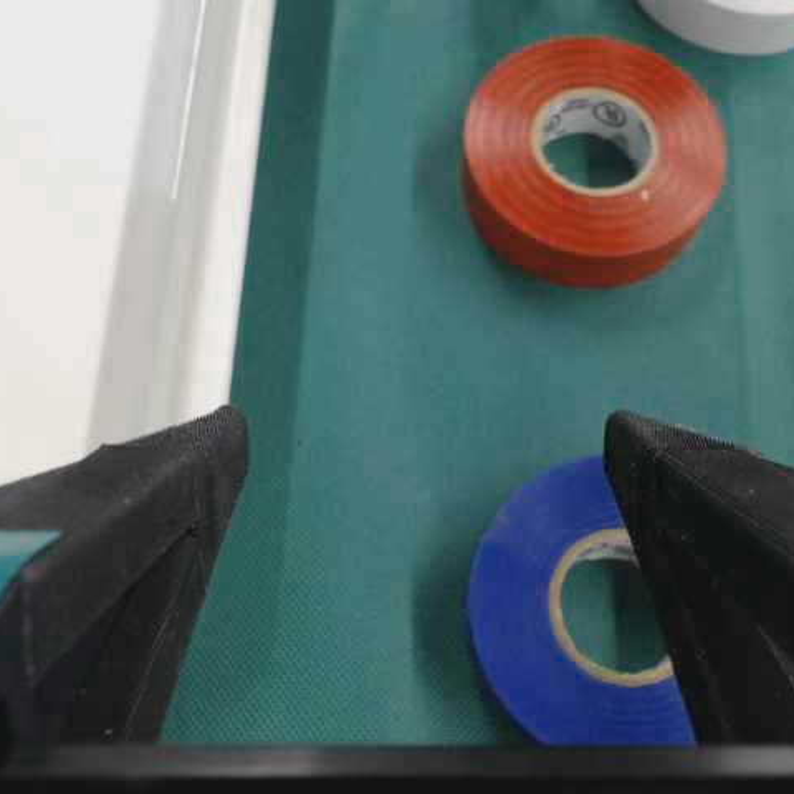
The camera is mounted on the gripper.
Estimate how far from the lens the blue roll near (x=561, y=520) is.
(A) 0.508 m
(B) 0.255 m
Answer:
(B) 0.255 m
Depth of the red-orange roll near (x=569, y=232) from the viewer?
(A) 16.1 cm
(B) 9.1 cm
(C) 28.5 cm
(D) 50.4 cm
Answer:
(C) 28.5 cm
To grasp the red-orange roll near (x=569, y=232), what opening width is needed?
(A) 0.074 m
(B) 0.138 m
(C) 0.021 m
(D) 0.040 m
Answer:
(A) 0.074 m
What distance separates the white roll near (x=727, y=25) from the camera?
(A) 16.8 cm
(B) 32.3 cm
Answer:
(B) 32.3 cm
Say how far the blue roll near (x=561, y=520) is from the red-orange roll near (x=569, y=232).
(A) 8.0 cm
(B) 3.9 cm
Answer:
(A) 8.0 cm
